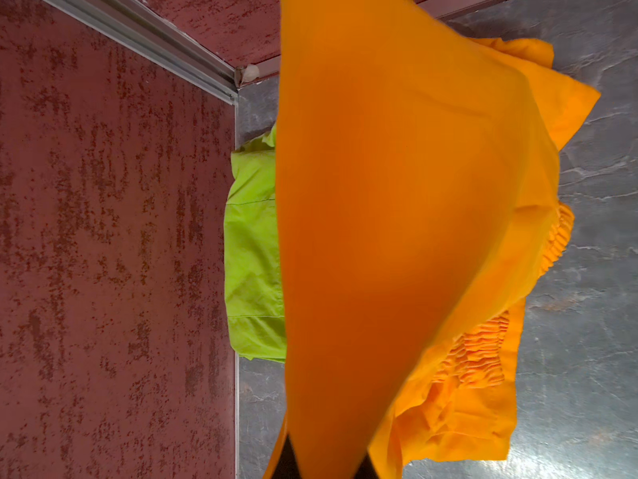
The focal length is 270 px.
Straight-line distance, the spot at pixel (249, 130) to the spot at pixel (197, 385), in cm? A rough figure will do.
About 36 cm
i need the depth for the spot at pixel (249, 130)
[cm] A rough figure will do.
About 39 cm
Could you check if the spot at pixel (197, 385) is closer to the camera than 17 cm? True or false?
False
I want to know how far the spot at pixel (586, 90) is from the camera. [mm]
About 183 mm
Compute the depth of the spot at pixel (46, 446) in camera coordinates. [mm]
About 259 mm
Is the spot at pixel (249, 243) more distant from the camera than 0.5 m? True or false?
False
